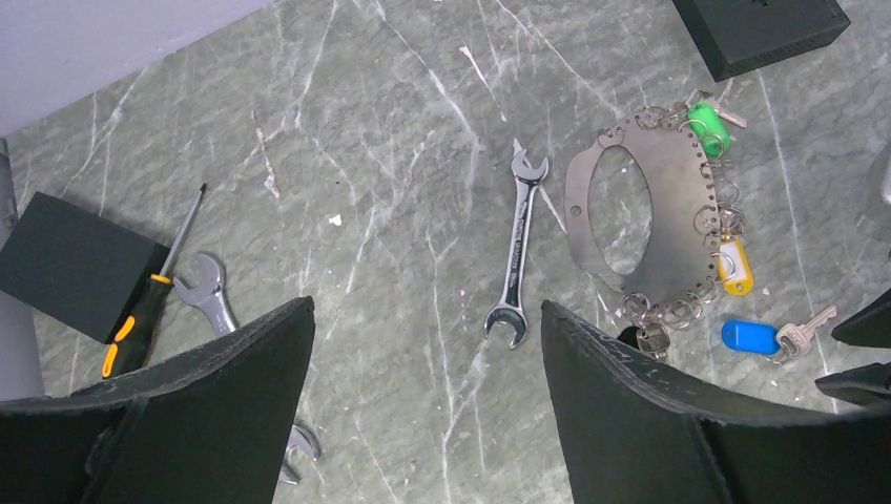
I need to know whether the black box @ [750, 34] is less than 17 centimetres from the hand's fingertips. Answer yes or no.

No.

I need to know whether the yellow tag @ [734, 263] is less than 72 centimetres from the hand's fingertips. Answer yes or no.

Yes.

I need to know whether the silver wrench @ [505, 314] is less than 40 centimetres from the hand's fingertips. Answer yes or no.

Yes.

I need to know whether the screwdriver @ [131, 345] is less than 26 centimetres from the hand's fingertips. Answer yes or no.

No.

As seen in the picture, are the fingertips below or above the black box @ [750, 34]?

Below.

